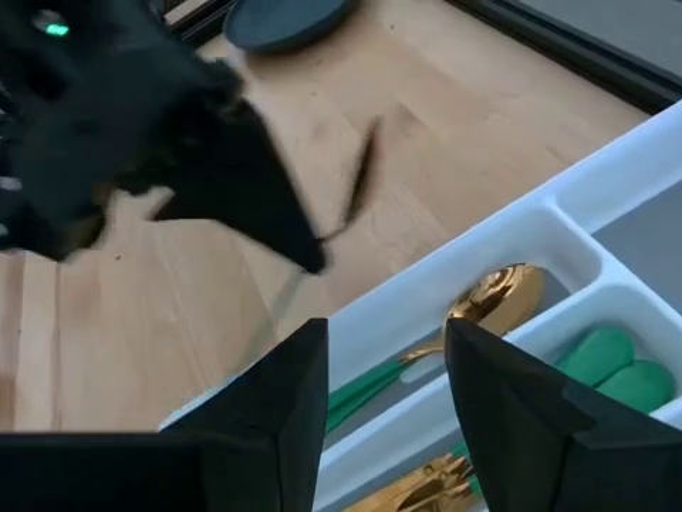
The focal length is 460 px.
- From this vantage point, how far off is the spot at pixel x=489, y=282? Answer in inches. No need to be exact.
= 10
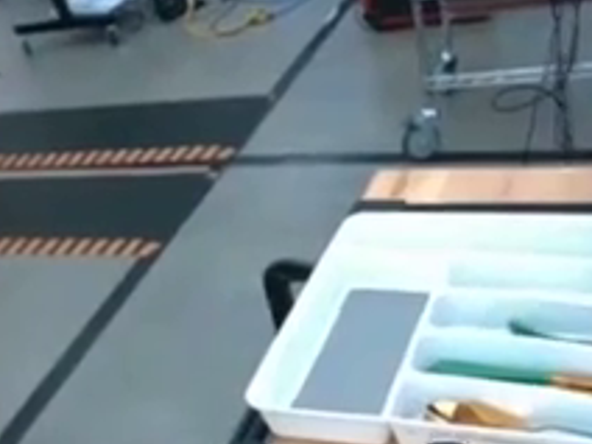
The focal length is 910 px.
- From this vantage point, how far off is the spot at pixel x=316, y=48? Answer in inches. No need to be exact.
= 153
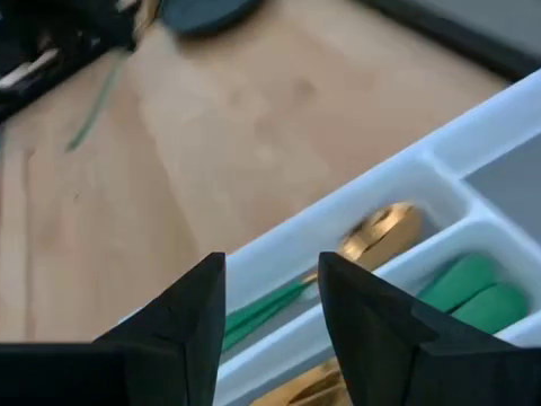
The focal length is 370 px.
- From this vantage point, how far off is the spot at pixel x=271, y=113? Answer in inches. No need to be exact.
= 16
